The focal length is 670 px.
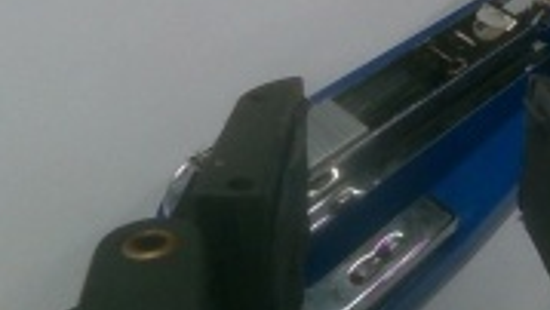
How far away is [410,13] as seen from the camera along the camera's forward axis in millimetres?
209

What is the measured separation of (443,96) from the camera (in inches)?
5.78

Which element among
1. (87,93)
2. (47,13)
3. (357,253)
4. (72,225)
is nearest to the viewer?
(357,253)

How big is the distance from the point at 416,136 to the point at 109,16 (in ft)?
0.38

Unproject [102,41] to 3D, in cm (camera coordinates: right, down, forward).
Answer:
(-5.2, -3.5, 20.9)

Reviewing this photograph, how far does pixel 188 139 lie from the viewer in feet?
0.59

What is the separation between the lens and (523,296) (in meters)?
0.14

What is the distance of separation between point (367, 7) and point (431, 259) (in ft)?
0.33

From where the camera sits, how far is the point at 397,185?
5.59 inches

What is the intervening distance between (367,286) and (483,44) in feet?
0.21

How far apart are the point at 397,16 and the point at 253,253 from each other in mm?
144

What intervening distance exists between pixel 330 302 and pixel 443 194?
38 millimetres

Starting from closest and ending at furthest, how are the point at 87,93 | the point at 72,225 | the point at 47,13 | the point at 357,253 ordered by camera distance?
the point at 357,253 → the point at 72,225 → the point at 87,93 → the point at 47,13

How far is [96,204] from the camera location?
6.66 inches

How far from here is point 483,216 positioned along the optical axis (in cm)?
14.9

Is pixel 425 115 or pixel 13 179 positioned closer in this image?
pixel 425 115

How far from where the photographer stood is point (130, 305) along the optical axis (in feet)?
0.23

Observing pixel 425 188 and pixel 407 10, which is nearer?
pixel 425 188

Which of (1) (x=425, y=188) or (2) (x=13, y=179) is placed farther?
(2) (x=13, y=179)

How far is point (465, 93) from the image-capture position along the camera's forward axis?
0.15 m

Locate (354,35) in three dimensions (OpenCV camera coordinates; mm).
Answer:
(25, -37, 204)

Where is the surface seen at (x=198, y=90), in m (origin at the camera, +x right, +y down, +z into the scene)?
(-0.021, -0.019, 0.193)

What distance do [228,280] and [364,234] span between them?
5.9 cm
